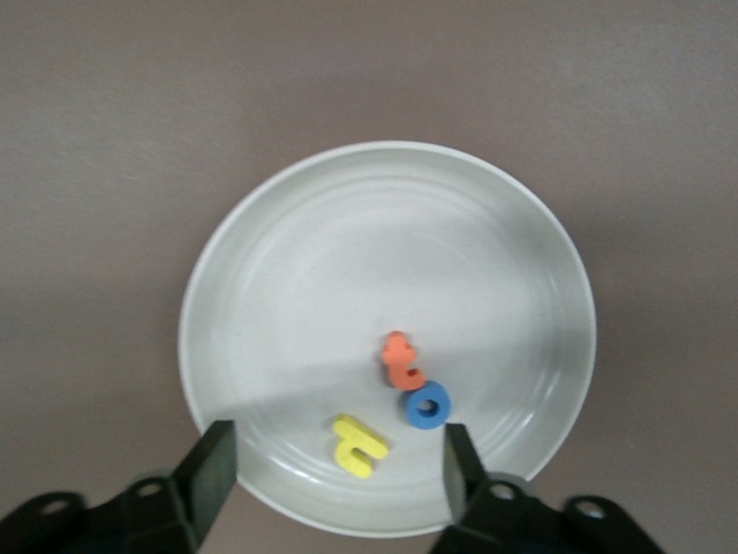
> Please tell me the depth of the beige plate located at <346, 266> as seen from the camera. I need it in inches. Number only.
8.8
> Give me the range from the camera to point <89, 173>. I need it in inches. Number only.
8.4
> Give me the range from the camera to point <88, 282>. I need it in inches. Number only.
8.8
> Which would the camera see as farther away: point <261, 207> or point <42, 464>?
point <42, 464>
